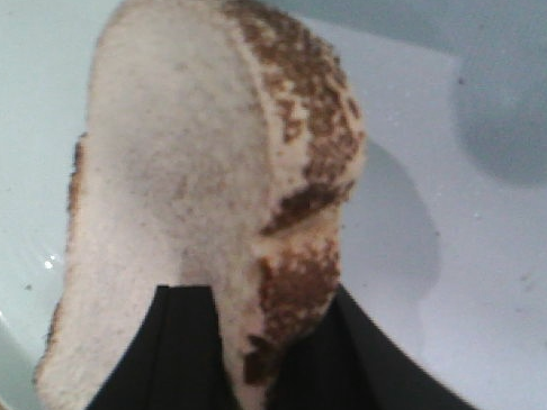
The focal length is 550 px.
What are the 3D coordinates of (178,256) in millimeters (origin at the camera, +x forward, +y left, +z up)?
(113, 20, -11)

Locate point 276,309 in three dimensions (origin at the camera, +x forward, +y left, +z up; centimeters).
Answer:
(8.4, 0.0, -1.6)

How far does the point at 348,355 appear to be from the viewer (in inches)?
3.42

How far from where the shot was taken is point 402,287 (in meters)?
0.15

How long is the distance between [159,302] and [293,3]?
87 mm

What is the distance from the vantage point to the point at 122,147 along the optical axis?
129 mm

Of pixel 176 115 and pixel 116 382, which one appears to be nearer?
pixel 116 382

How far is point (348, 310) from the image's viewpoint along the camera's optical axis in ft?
0.31

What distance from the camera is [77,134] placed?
0.19m

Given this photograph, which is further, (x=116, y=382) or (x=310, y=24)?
(x=310, y=24)

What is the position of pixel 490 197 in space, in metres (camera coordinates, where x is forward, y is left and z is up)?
(0.132, -0.050, 0.002)

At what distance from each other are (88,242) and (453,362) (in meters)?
0.10

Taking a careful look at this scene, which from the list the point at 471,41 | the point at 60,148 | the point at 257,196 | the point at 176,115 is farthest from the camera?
the point at 60,148

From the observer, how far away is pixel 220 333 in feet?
0.31

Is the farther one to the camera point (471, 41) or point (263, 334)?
point (471, 41)

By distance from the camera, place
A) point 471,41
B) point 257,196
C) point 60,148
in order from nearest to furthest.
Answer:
1. point 257,196
2. point 471,41
3. point 60,148

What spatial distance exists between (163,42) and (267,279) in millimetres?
52

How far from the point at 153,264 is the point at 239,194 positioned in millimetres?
48

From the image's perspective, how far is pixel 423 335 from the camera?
147 mm

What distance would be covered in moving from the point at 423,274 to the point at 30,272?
0.15 metres

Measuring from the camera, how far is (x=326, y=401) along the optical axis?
0.267ft

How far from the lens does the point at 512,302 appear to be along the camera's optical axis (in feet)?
0.44
